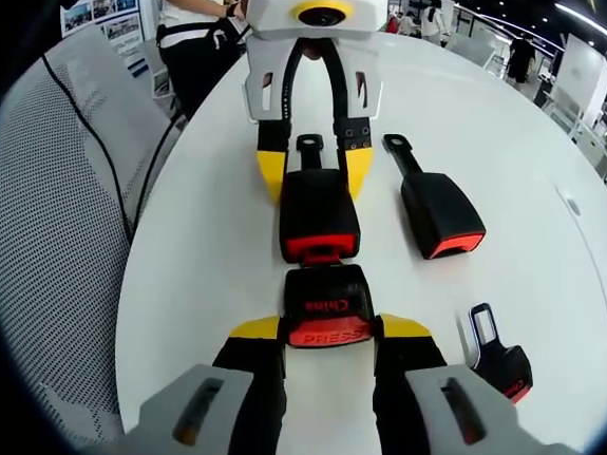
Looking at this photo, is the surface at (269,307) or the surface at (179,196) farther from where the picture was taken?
The surface at (179,196)
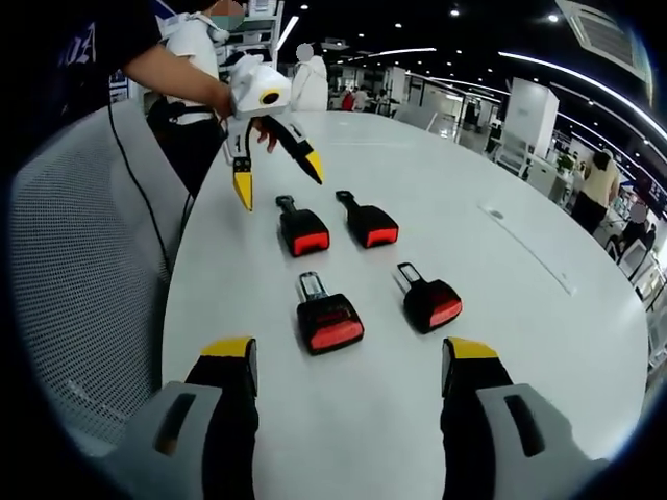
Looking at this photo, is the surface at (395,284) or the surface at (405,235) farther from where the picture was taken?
The surface at (405,235)
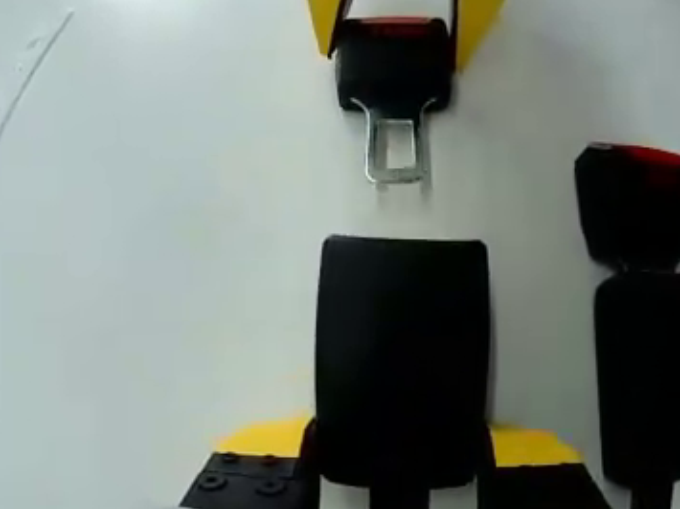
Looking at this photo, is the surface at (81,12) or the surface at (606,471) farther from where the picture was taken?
The surface at (81,12)
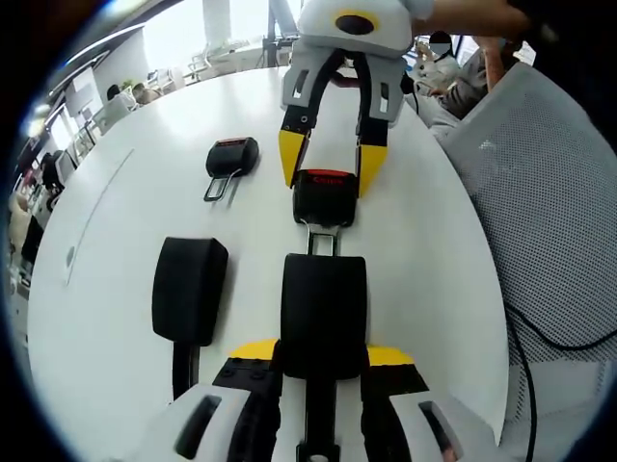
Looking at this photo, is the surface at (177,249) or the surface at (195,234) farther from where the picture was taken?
The surface at (195,234)
